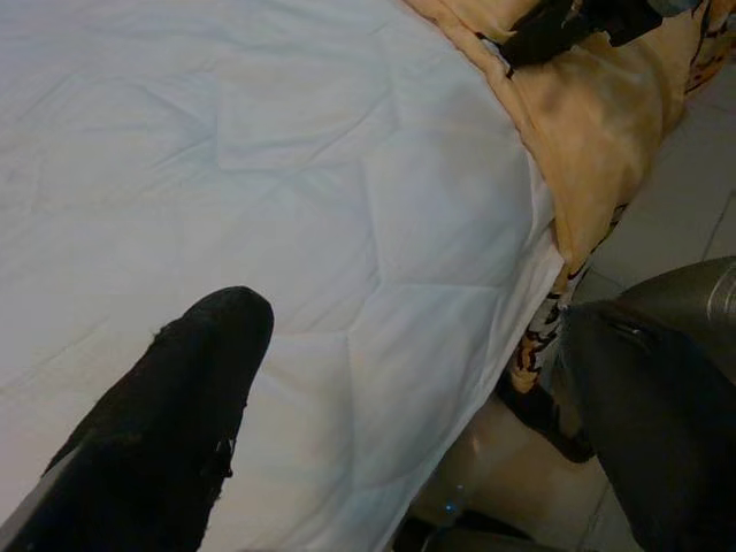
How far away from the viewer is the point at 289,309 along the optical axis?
0.869 ft

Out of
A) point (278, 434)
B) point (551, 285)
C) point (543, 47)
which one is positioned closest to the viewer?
point (278, 434)

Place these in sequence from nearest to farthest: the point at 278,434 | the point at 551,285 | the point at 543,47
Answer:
the point at 278,434
the point at 543,47
the point at 551,285

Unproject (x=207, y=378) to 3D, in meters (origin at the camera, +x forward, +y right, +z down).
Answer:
(0.072, -0.025, 0.015)

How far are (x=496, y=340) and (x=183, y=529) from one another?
0.266 m

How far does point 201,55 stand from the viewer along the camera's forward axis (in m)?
0.338

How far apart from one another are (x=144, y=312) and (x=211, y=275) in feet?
0.134

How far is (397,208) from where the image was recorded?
28.9cm

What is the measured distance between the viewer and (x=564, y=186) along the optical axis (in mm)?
330

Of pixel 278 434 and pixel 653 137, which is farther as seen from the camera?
pixel 653 137

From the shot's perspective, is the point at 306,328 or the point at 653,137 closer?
the point at 306,328

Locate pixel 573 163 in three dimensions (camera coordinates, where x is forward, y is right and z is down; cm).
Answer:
(33.0, 14.0, -8.1)

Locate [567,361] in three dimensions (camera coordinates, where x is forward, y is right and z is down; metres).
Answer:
(0.099, 0.041, 0.017)

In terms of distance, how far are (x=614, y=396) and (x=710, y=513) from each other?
2.1cm

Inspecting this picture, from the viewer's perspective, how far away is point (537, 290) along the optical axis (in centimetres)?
35.6

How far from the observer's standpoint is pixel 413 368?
27.3cm

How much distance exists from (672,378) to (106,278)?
282 mm

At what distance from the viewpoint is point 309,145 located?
303mm

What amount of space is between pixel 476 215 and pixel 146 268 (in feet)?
0.659

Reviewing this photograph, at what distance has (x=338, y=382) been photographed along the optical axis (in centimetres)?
25.8

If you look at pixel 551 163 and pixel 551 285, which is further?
pixel 551 285

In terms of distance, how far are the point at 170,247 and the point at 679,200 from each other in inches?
39.68

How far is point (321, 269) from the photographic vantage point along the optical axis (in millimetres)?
274
